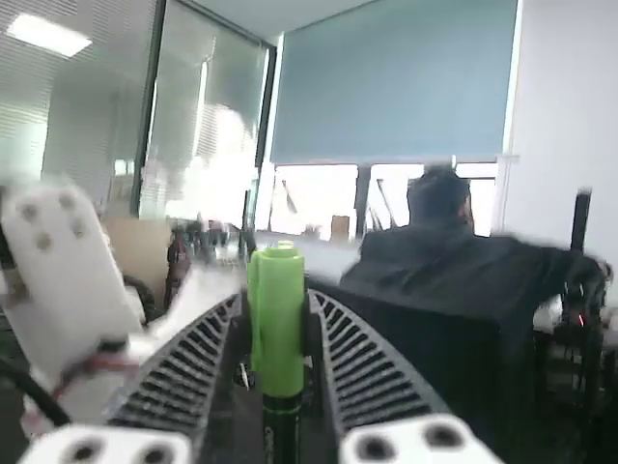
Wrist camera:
1. What's the distance to the surface at x=570, y=93 from the camera position? Give it in centimetres.
approx. 220 centimeters
2. checking depth order, the surface at x=323, y=22 or the surface at x=135, y=227 nearer the camera?
the surface at x=135, y=227
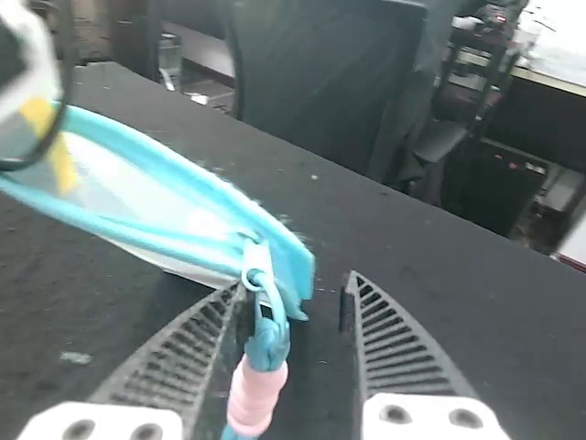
3. What's the distance to the surface at x=117, y=52 from the camera position? Give it in centimetres.
approx. 191 centimeters
4. checking depth order, the surface at x=296, y=193 or the surface at x=34, y=107 nearer the camera?
the surface at x=34, y=107
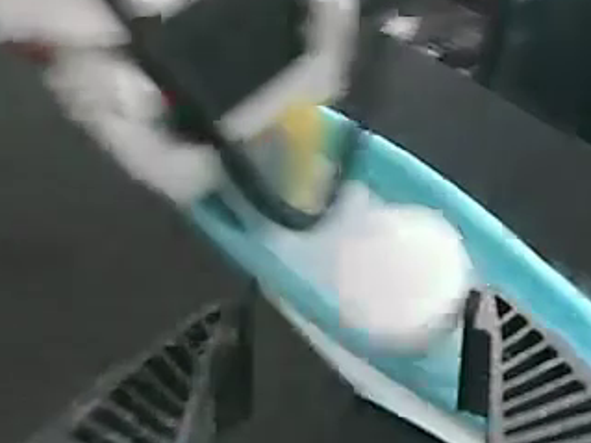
5. What's the distance to the surface at x=2, y=147 from the camera position? Give it in centimetres.
approx. 45 centimeters
6. checking depth order, the surface at x=276, y=427 or the surface at x=171, y=265 nearer the camera?
the surface at x=276, y=427
